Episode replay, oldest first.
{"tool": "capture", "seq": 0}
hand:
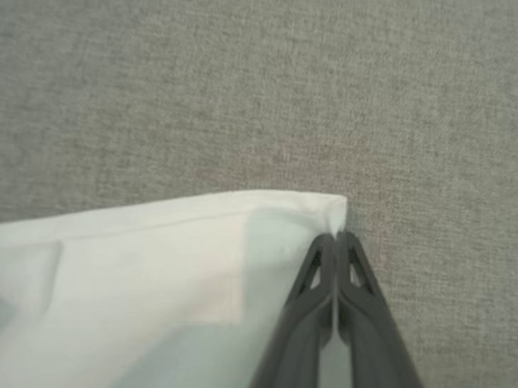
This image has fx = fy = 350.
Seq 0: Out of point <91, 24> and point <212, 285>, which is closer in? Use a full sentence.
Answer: Of point <91, 24> and point <212, 285>, the one in front from the camera's view is point <212, 285>.
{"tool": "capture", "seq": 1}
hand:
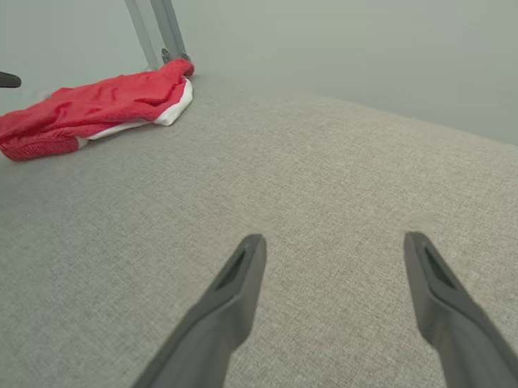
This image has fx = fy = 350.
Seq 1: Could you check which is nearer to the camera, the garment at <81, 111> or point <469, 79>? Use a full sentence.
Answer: Checking the garment at <81, 111> against point <469, 79>, the one with less depth is the garment at <81, 111>.
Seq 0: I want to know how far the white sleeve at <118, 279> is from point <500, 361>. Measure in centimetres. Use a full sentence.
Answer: The vector from the white sleeve at <118, 279> to point <500, 361> has a length of 11.6 cm.
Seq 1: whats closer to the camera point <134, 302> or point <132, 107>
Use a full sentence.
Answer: Between point <134, 302> and point <132, 107>, the one closer to the camera is point <134, 302>.
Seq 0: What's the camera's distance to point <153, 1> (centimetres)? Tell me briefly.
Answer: The camera is separated from point <153, 1> by 12.1 cm.
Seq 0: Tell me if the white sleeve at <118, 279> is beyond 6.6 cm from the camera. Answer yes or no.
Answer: yes
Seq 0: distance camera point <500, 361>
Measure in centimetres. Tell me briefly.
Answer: The camera depth at point <500, 361> is 9.4 cm.
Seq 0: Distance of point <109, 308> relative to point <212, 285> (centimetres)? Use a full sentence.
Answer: A string stretched from point <212, 285> to point <109, 308> would measure 2.7 cm.
